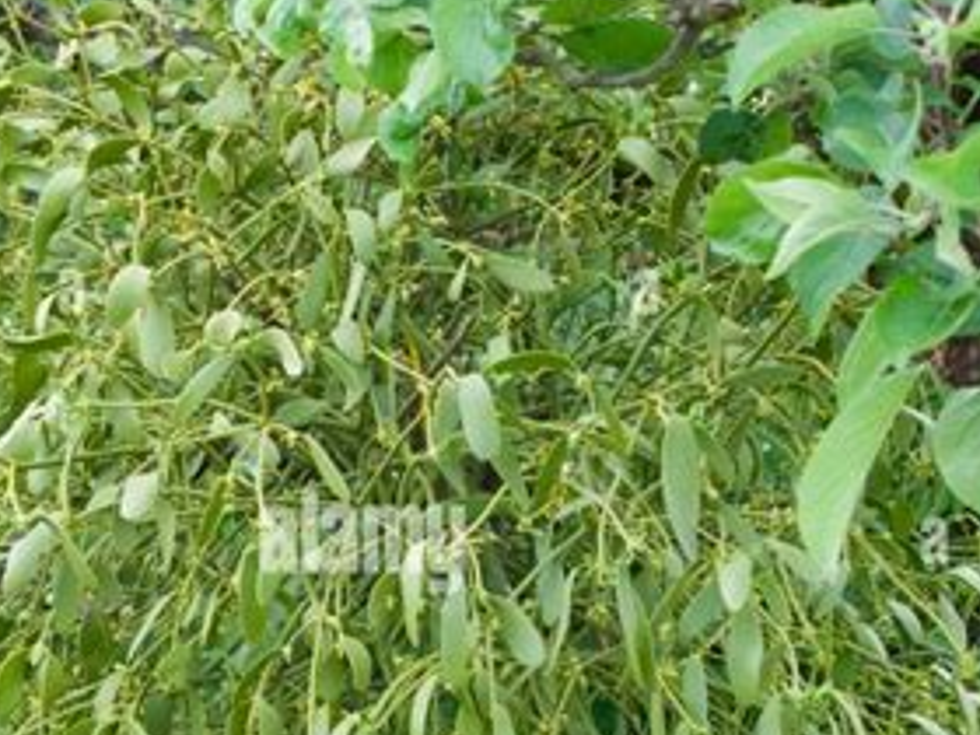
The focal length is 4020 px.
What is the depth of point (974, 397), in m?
1.35
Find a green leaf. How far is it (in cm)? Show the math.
Pixel: (845, 463)
Edge pixels: (810, 554), (887, 376)
Size in the image = sqrt((887 - 810)^2 + (554 - 376)^2) = 194 px
Actual size ≈ 6.1 cm
Distance from the camera = focal length * actual size / size in the image = 4020 * 6.1 / 194 = 126.4 cm
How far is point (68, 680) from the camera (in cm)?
174.4
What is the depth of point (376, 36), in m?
1.59
